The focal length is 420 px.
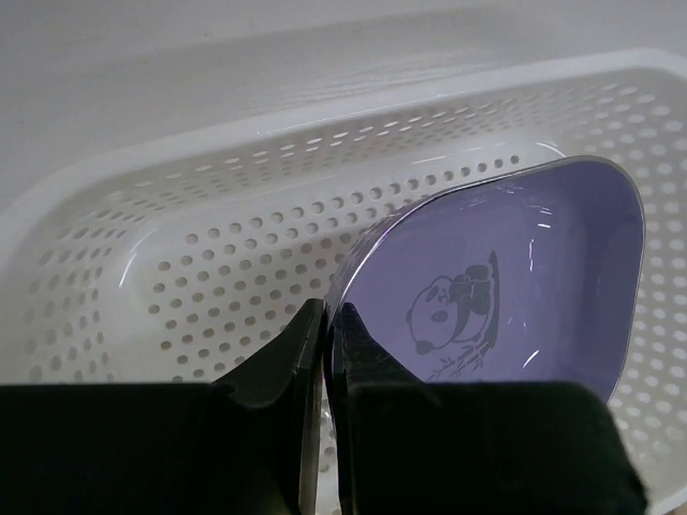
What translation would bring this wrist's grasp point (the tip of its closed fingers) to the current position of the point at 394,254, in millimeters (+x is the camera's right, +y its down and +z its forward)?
(24, -20, 12)

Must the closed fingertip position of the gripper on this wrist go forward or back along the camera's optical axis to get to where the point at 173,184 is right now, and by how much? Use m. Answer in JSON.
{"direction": "forward", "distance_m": 0.022}

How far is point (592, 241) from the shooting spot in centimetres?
17.9

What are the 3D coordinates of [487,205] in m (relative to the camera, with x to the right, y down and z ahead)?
(0.057, -0.024, 0.171)

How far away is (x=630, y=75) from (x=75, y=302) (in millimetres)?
271

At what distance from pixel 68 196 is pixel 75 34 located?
11.8cm

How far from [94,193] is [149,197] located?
35 mm

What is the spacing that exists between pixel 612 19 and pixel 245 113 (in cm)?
24.7

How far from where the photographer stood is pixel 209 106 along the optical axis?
22.2cm

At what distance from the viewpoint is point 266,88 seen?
8.96 inches

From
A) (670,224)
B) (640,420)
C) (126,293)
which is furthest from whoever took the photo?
(640,420)

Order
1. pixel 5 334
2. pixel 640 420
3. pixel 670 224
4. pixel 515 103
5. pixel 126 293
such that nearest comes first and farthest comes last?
pixel 5 334, pixel 515 103, pixel 126 293, pixel 670 224, pixel 640 420

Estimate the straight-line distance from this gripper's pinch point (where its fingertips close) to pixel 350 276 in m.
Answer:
0.014

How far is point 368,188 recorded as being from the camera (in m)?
0.244

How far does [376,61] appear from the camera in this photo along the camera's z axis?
0.240 m

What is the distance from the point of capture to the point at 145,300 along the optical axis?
22.3 cm

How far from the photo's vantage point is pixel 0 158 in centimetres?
20.2

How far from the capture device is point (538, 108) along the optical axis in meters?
0.217

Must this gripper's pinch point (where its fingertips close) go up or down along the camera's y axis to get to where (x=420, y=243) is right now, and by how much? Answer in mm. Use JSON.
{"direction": "up", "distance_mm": 24}

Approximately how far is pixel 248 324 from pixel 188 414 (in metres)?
0.211

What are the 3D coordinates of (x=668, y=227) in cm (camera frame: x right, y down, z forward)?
(18.9, -2.1, 24.4)

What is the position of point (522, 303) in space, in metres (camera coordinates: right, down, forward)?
(0.082, 0.018, 0.195)

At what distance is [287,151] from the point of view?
17.5cm

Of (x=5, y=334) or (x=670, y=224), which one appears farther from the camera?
(x=670, y=224)

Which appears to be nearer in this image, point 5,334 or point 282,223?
point 5,334

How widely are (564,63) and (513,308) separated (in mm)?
107

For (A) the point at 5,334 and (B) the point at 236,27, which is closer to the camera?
(A) the point at 5,334
